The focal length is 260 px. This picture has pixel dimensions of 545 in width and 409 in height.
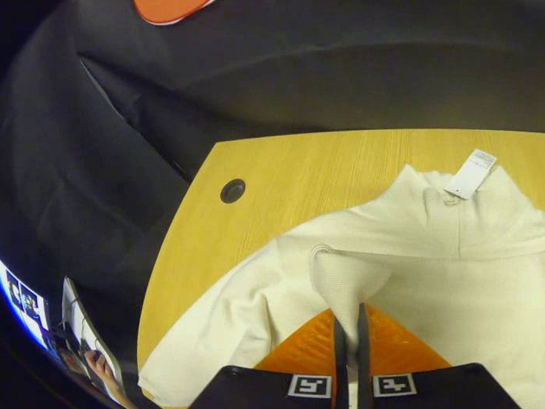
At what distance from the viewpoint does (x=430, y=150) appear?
33.4 centimetres

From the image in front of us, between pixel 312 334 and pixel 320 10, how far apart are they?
1.271 feet

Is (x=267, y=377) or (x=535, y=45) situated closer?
(x=267, y=377)

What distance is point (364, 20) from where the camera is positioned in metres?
0.23

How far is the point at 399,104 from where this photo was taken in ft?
1.11

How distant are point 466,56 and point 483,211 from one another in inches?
9.68

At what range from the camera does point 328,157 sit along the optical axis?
1.399 feet

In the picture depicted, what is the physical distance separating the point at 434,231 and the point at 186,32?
54.9cm

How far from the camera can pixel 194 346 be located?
332 mm

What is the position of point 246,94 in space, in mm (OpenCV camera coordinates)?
(-66, -242, 457)

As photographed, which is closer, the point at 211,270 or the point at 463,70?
the point at 463,70

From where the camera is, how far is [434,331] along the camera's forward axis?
0.632 ft

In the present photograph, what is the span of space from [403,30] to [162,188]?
2.620 feet

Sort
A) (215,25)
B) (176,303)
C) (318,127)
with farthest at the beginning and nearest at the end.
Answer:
(318,127)
(176,303)
(215,25)

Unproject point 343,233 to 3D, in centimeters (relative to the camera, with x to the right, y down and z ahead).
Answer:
(9.1, 4.4, 31.5)

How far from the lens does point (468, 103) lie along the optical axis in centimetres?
26.8

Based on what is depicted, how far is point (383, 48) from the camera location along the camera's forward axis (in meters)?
0.26

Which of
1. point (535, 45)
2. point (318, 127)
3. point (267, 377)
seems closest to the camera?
point (267, 377)

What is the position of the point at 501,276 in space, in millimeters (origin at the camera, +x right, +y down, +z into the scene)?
(243, 101, 181)

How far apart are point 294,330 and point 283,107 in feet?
1.40

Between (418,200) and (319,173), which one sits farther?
(319,173)

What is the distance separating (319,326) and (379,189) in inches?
10.98

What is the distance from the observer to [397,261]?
0.854 feet
